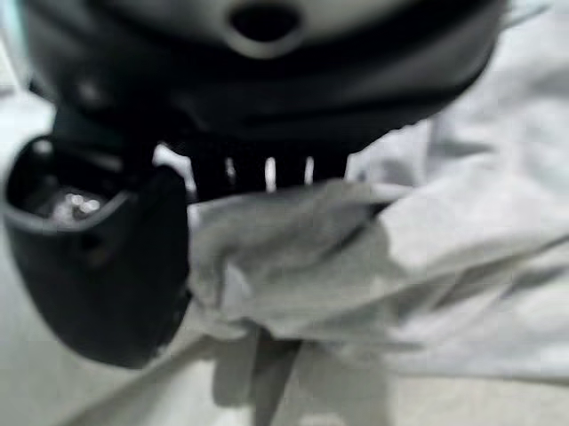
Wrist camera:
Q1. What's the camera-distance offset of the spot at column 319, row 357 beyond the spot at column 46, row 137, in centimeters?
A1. About 6.9 cm further away.

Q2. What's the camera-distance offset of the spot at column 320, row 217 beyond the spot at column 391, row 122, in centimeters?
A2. About 3.3 cm further away.

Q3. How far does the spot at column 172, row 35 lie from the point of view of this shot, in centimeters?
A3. Roughly 4.5 cm from the viewpoint.

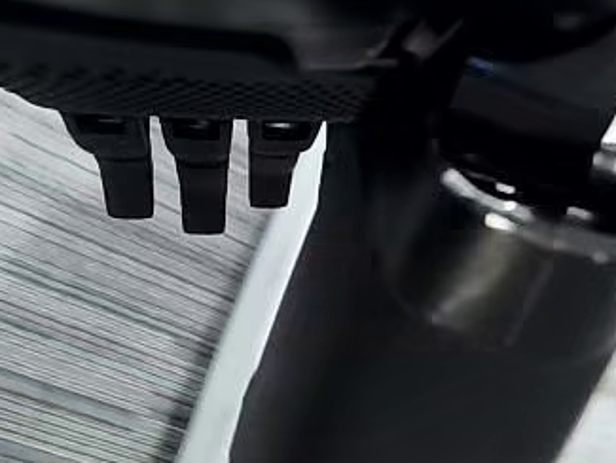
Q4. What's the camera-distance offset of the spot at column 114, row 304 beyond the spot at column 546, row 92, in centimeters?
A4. About 49.2 cm further away.

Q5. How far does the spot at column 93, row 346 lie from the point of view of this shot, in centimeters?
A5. Roughly 55.0 cm from the viewpoint.

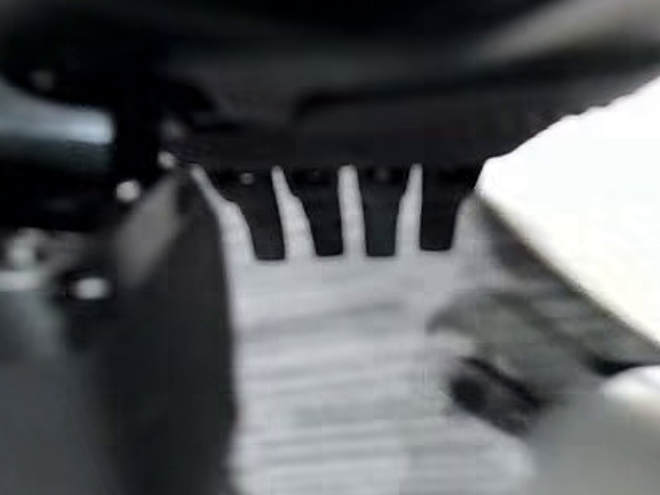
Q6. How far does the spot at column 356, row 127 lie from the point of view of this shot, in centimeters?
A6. Roughly 6.7 cm from the viewpoint.

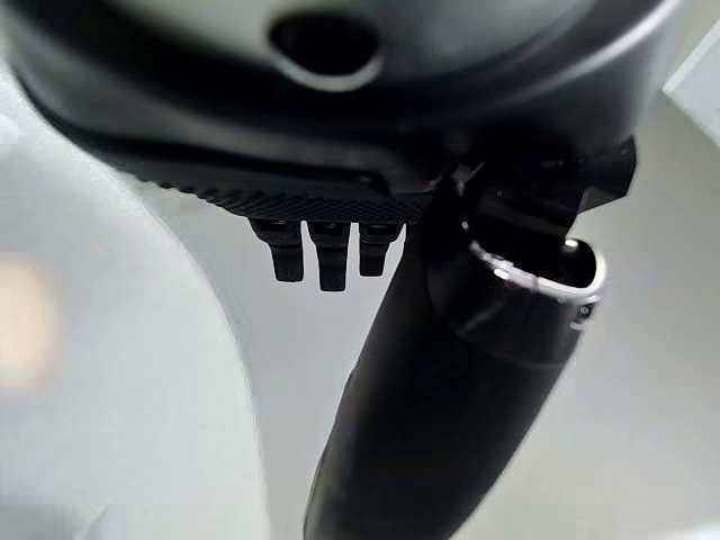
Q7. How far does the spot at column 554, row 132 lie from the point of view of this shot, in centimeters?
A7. Roughly 6.0 cm from the viewpoint.

